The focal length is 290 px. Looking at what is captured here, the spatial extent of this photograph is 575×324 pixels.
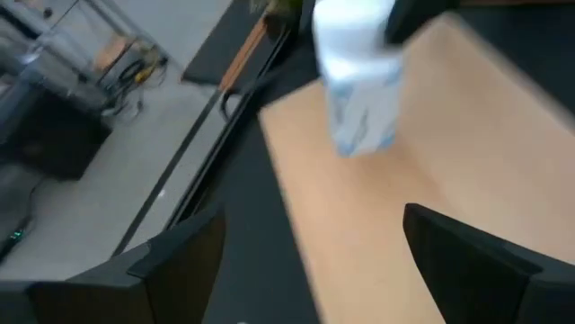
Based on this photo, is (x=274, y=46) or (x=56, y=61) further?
(x=56, y=61)

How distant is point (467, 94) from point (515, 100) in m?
0.031

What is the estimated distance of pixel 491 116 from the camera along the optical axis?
8.23 inches

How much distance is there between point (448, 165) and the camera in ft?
0.672

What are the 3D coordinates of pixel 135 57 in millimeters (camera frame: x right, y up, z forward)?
(-1439, 997, 2685)

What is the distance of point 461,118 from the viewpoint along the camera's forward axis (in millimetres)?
217

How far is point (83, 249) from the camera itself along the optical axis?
71.23 inches

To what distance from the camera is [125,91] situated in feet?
8.237

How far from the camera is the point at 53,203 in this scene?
216.9cm

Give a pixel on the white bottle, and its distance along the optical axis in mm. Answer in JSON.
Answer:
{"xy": [360, 85], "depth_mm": 146}

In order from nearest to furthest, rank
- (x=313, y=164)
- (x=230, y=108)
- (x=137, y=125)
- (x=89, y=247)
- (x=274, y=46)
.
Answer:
1. (x=313, y=164)
2. (x=274, y=46)
3. (x=230, y=108)
4. (x=89, y=247)
5. (x=137, y=125)

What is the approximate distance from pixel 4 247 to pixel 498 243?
3.014 metres

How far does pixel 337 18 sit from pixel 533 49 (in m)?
0.392

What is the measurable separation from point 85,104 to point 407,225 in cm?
282.8

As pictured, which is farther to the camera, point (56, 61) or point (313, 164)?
point (56, 61)

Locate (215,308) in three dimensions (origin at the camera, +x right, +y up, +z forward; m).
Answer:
(-0.098, -0.188, 0.378)

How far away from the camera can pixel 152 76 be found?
2.464m

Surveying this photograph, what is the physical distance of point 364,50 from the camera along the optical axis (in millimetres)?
136
